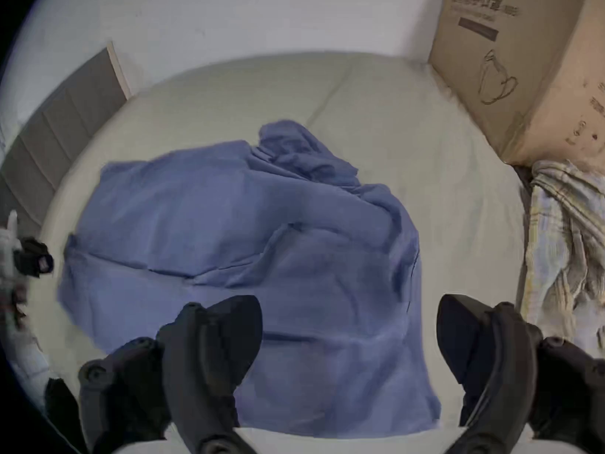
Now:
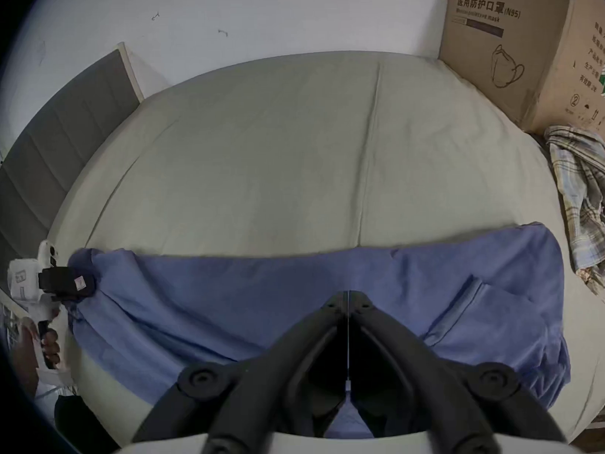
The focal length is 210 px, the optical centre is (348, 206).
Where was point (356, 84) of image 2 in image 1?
[307, 98]
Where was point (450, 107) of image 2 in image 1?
[410, 129]
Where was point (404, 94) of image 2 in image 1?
[357, 112]
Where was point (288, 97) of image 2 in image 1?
[231, 117]
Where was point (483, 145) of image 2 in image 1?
[433, 186]
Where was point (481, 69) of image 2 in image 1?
[468, 78]
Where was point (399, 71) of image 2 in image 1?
[369, 78]
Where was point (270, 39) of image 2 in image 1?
[248, 38]
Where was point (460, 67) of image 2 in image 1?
[448, 74]
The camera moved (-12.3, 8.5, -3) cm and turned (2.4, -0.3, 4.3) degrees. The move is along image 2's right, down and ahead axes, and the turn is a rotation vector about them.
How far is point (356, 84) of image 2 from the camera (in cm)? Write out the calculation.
Same point in image 1: (307, 98)
Lens distortion: too large to triangulate
Depth by eye ≈ 45.4 cm
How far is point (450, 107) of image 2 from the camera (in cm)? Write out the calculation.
Same point in image 1: (410, 129)
Lens distortion: too large to triangulate
Depth by eye ≈ 40.9 cm
